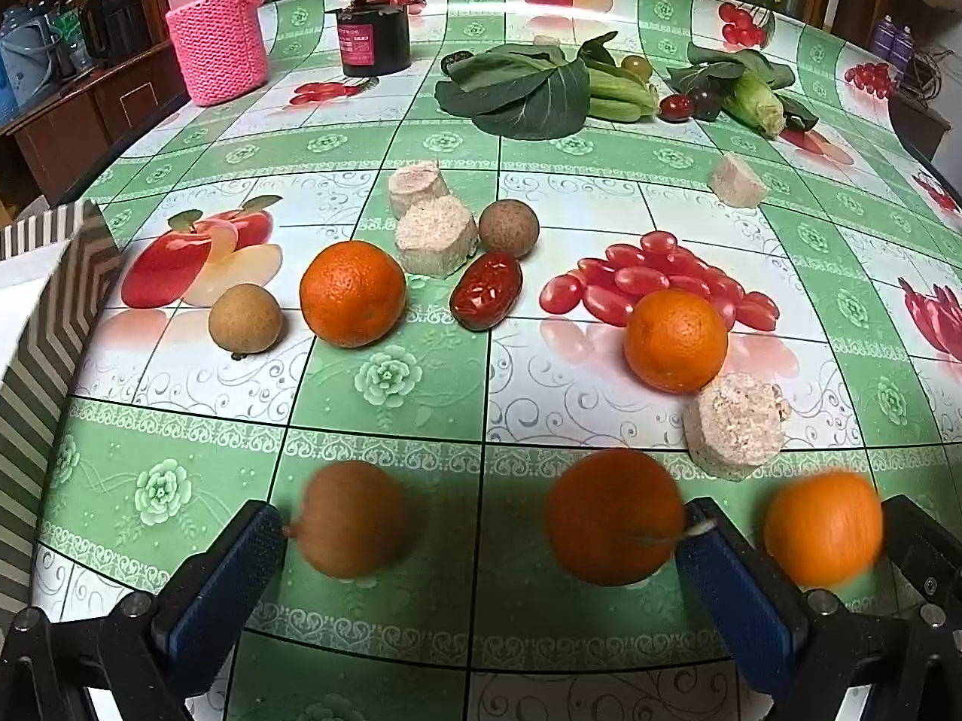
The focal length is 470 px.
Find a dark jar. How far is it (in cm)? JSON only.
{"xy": [373, 26], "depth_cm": 27.0}
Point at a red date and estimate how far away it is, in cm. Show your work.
Pixel: (486, 291)
Edge pixels: (464, 327), (510, 254)
Span in pixels = sqrt((510 - 464)^2 + (327 - 254)^2) = 86 px
Real span: about 2.8 cm
Depth = focal length * real span / span in pixels = 470 * 2.8 / 86 = 15.3 cm
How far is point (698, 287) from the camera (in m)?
0.162
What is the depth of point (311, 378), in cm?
13.9
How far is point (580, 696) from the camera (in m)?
0.085
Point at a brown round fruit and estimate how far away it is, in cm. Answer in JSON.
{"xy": [348, 529], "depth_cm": 9.4}
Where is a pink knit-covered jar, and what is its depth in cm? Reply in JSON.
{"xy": [214, 33], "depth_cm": 24.8}
